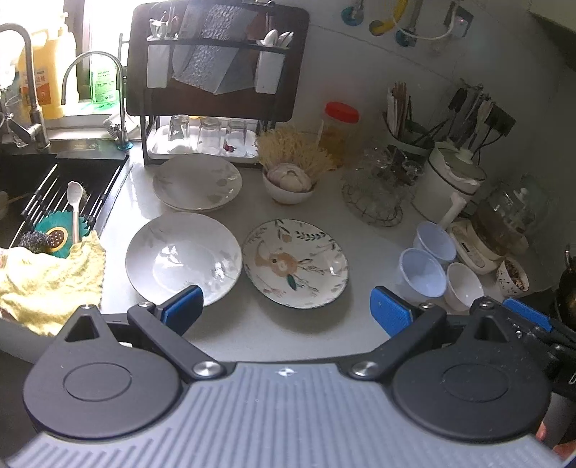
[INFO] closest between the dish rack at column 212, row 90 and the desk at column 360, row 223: The dish rack.
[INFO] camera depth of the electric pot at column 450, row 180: 59.4 centimeters.
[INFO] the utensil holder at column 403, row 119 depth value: 66.1 centimeters.
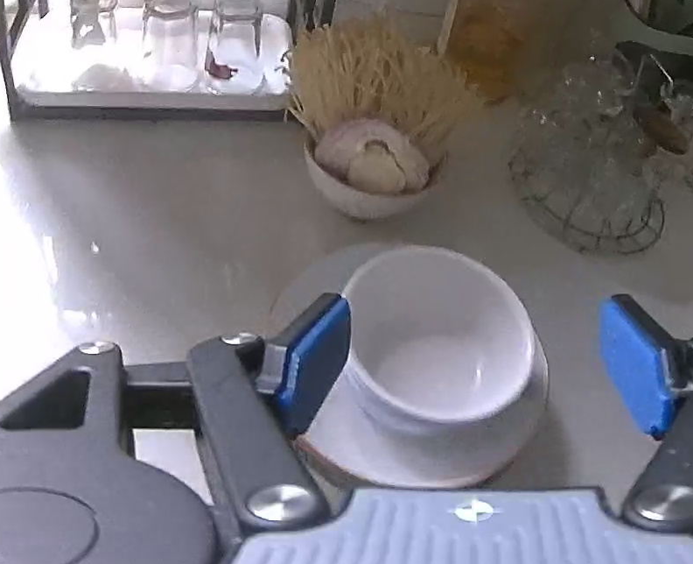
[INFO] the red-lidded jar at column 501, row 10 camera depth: 60.0 centimeters.
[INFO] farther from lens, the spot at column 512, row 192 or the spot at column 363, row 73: The spot at column 512, row 192.
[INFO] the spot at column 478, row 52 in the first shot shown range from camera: 55.1 centimeters.
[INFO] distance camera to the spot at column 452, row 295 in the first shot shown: 46.4 centimeters.
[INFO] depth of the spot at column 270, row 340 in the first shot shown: 37.2 centimeters.
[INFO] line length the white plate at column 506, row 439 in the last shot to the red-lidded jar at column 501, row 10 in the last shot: 42.8 centimeters.
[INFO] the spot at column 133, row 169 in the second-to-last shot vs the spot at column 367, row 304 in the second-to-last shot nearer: The spot at column 367, row 304 in the second-to-last shot.
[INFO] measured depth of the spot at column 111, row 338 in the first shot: 6.5 centimeters.
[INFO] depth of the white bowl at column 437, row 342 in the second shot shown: 44.2 centimeters.
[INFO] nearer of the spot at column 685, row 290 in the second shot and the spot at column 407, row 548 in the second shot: The spot at column 407, row 548 in the second shot.
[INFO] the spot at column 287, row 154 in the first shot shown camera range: 54.0 centimeters.
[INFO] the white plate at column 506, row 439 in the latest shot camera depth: 38.9 centimeters.
